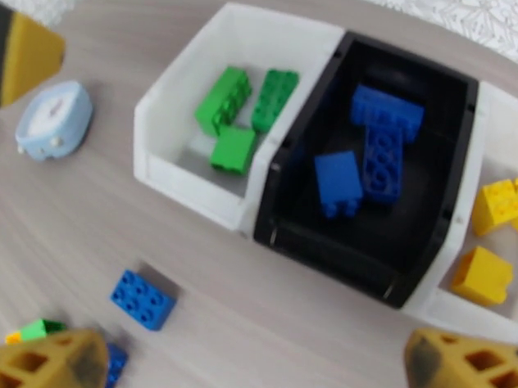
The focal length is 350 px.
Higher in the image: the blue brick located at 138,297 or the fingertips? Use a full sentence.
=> The blue brick located at 138,297 is higher in the image.
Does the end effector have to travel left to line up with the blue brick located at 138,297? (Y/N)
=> Y
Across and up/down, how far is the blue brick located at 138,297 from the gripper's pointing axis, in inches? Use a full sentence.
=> It's 4.0 in left and 4.4 in down in the gripper's frame.
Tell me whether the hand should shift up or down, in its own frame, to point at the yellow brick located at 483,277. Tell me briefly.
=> Shift down.
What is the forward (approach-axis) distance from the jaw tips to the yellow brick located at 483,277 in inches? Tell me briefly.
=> 3.6 in more.
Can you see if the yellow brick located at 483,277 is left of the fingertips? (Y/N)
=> N
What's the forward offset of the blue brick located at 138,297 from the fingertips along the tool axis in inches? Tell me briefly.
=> Still 5.0 in.
